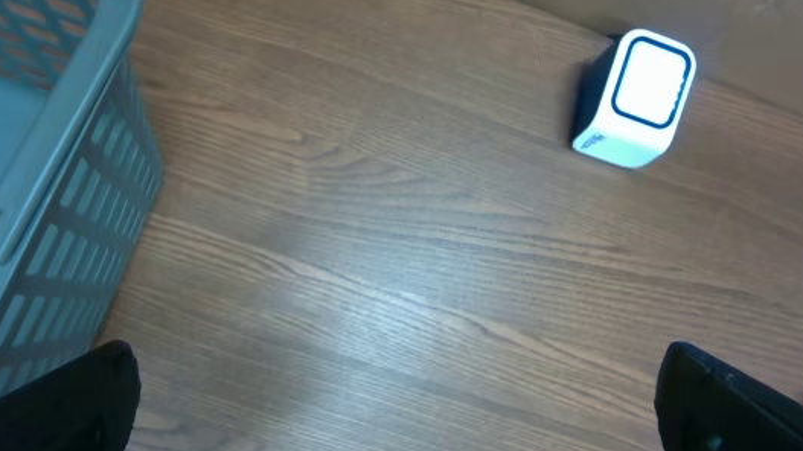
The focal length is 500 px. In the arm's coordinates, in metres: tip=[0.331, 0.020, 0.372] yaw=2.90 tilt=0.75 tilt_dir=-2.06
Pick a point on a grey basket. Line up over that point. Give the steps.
Grey basket: at (29, 156)
Where the gripper would land: (298, 337)
Error right in the picture ≈ -0.121 m
Error up in the picture ≈ 0.073 m
Picture right, in the arm's axes = (cos(yaw), sin(yaw)) = (cos(2.90), sin(2.90)) = (-0.971, 0.239)
Picture up, in the arm's axes = (-sin(yaw), cos(yaw)) = (-0.239, -0.971)
Move = error right × picture right + error up × picture up = -0.121 × (-0.971, 0.239) + 0.073 × (-0.239, -0.971) = (0.100, -0.100) m
New position = tip + move = (0.331, 0.020) + (0.100, -0.100) = (0.431, -0.080) m
Distance to move = √(0.100² + (-0.100)²) = 0.141 m
Lined up to begin with (within 0.02 m)? 0.141 ≥ 0.02, so no
